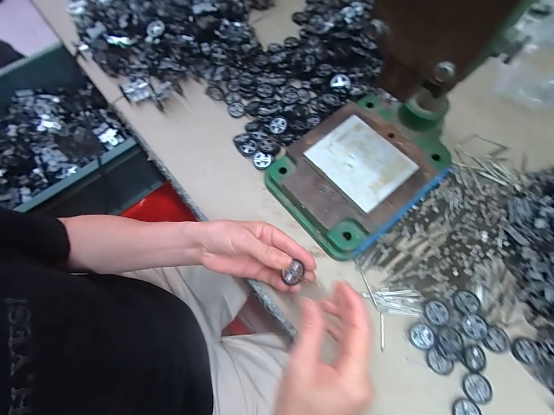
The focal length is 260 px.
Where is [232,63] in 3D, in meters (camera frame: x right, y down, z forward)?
(-0.076, -0.244, 0.444)

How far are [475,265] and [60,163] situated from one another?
26.17 inches

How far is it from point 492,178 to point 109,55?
619 mm

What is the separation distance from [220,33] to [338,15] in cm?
20.7

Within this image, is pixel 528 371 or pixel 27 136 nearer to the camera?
pixel 528 371

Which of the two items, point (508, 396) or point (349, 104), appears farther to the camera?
point (349, 104)

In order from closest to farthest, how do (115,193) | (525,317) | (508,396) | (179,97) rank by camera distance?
(508,396)
(525,317)
(179,97)
(115,193)

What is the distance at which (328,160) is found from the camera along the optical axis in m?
0.324

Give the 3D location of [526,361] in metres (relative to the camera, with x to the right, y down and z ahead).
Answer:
(0.269, 0.167, 0.279)

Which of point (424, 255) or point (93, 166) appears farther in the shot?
point (93, 166)

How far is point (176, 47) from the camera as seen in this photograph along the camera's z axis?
41.7cm

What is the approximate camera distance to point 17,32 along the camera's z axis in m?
0.798

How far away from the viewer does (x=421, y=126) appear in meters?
0.354

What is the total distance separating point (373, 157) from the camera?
32.2cm

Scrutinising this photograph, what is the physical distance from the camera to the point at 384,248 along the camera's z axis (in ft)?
1.086

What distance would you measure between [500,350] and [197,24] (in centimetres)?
59.9

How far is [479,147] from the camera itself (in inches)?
15.30

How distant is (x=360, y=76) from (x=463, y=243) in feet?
0.935

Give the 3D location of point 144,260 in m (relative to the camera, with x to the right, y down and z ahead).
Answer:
(-0.162, 0.065, 0.312)

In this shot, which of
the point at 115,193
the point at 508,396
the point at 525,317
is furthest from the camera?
the point at 115,193

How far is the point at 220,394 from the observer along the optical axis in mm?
409

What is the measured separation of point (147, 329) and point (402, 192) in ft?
1.304

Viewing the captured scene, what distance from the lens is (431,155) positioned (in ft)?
1.165
